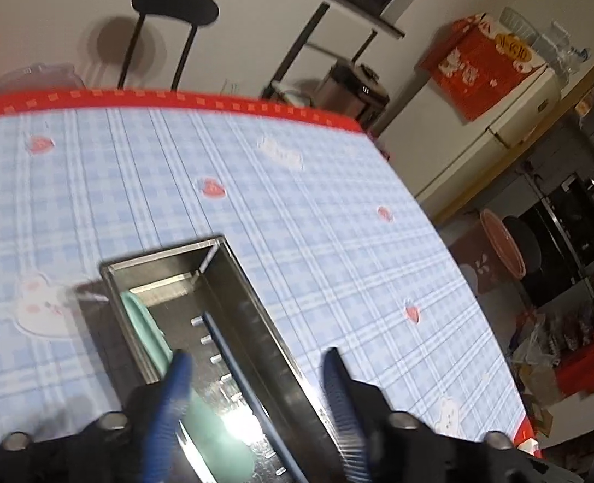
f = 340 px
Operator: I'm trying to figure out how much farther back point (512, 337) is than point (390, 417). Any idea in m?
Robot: approx. 2.212 m
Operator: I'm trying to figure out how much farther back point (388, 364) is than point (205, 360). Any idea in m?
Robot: approx. 0.097 m
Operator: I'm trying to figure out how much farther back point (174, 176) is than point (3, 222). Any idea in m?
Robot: approx. 0.124 m
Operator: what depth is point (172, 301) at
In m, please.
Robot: approx. 0.237 m
